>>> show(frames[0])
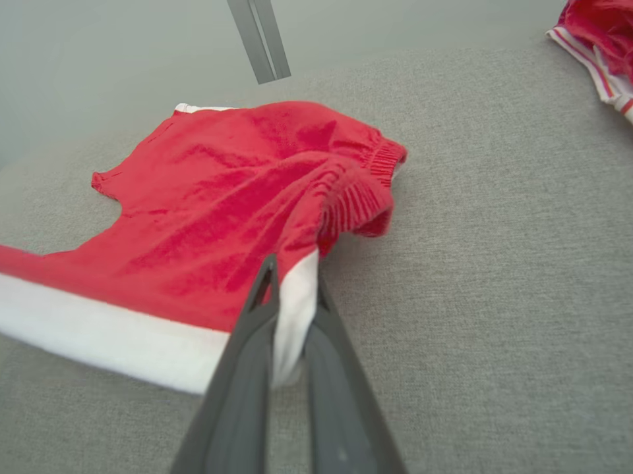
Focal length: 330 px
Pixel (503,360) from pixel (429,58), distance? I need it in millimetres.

305

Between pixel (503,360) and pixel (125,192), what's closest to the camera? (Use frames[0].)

pixel (503,360)

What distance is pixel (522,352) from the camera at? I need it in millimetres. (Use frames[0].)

160

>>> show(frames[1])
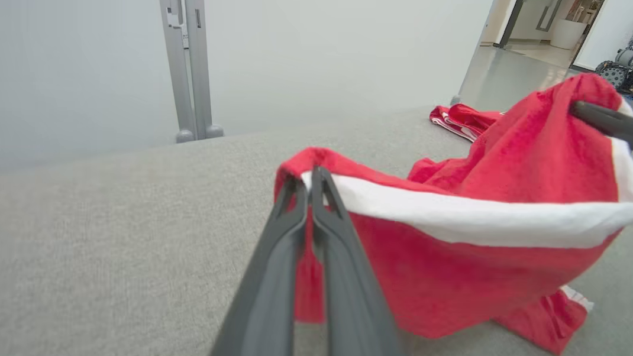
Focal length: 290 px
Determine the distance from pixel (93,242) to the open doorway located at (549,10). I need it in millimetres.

5610

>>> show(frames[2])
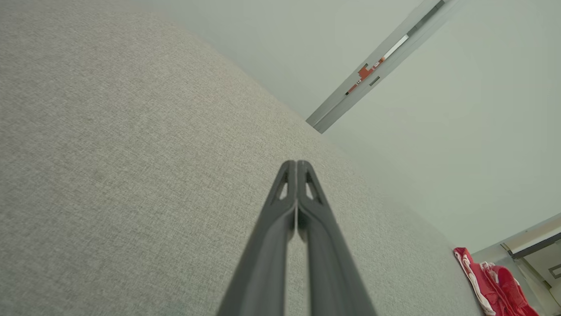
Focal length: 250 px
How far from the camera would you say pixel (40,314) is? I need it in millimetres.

122

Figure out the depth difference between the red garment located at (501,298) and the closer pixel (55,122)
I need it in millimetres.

289

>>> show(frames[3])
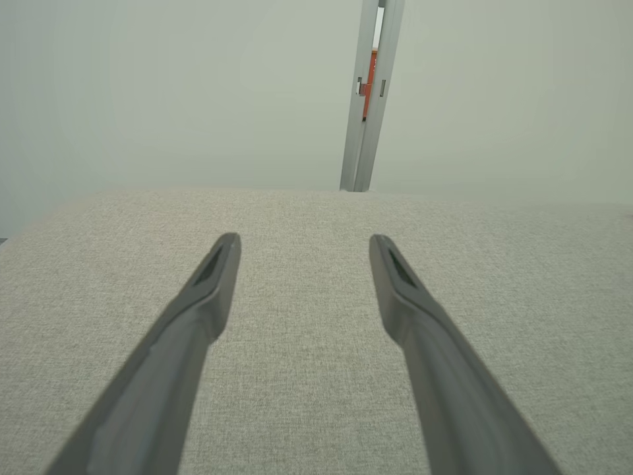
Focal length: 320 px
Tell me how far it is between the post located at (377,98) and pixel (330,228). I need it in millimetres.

460

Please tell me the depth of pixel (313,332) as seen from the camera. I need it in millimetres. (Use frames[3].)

248

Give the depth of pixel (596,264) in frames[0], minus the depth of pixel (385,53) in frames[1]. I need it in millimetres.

-668

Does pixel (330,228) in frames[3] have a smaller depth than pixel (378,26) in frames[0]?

Yes

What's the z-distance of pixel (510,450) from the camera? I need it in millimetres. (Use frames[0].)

142

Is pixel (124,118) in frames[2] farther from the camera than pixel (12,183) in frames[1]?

No

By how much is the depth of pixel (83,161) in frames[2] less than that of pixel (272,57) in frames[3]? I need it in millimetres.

463

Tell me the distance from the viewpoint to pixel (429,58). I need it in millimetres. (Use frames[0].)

346

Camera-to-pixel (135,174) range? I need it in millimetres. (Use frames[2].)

192

